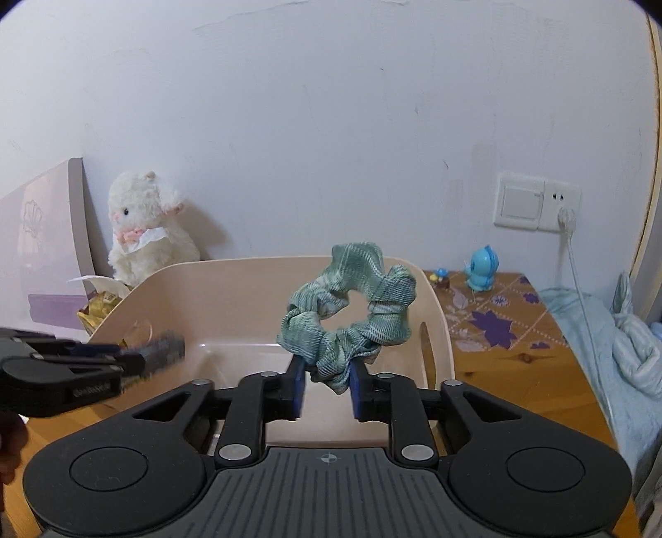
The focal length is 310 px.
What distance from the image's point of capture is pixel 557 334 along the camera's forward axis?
34.1 centimetres

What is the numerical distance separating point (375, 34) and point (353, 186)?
240mm

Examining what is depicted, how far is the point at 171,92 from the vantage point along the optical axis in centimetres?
38.2

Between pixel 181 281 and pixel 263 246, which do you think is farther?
pixel 263 246

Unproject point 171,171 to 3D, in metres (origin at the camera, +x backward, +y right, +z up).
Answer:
(-0.459, -0.275, 0.208)

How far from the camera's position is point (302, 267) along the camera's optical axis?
0.322 m

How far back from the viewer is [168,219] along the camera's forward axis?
439 mm

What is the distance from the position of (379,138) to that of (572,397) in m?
0.424

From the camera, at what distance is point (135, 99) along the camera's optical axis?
385 millimetres

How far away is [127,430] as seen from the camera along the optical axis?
0.056m

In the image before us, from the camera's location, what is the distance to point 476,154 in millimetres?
393

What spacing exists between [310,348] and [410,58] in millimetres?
419

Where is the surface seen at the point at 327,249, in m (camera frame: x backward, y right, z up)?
(-0.511, -0.004, 0.069)

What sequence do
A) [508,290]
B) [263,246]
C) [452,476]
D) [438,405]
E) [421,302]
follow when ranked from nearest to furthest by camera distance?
[452,476] < [438,405] < [421,302] < [508,290] < [263,246]

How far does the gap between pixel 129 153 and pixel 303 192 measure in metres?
0.347

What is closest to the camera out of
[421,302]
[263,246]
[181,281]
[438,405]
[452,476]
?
[452,476]

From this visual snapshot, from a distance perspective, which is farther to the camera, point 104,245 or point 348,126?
point 104,245

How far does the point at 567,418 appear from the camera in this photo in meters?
0.234

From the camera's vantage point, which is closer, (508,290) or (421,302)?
(421,302)

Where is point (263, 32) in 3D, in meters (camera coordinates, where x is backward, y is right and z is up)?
(-0.326, -0.097, 0.377)

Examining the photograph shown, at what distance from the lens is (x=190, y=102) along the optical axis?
0.392 m

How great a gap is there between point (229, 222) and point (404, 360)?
1.216 feet

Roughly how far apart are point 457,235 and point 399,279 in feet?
1.258
